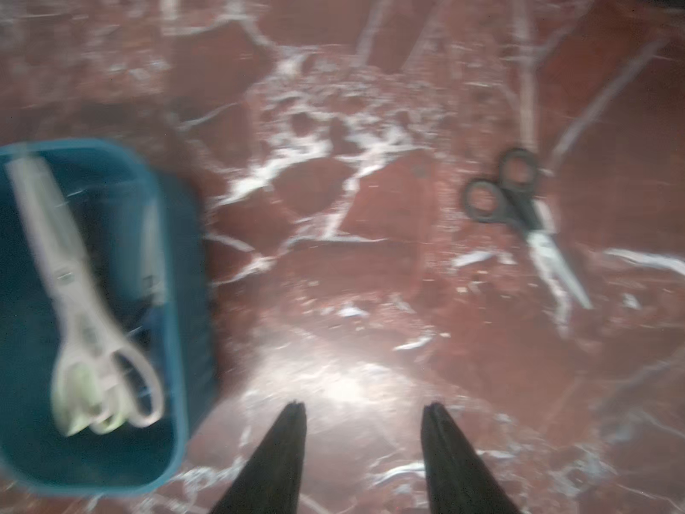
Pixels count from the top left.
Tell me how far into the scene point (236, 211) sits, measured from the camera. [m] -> Depth: 0.268 m.
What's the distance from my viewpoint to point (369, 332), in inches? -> It's roughly 10.2 in from the lens.
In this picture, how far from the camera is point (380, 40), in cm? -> The camera is 23.6 cm from point (380, 40).
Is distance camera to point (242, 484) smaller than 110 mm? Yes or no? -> Yes.
